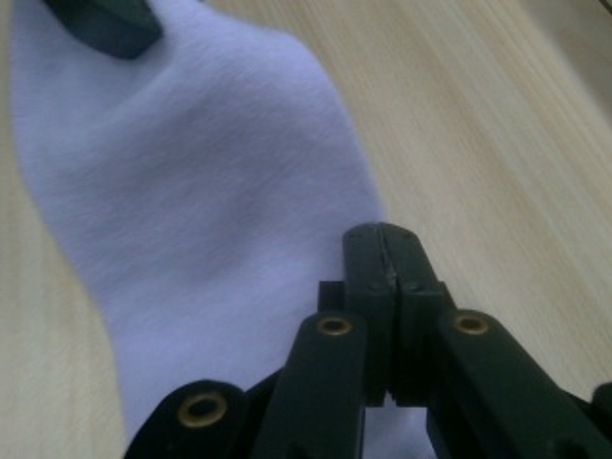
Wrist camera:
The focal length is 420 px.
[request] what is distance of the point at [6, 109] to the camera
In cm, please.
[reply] About 15.9 cm
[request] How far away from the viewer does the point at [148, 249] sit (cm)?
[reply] About 11.7 cm
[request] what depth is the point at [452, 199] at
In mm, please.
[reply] About 133 mm
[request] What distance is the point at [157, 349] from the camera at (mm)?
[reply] About 102 mm
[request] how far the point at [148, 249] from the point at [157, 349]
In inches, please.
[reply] About 1.1 in
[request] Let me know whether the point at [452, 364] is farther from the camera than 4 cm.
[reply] Yes
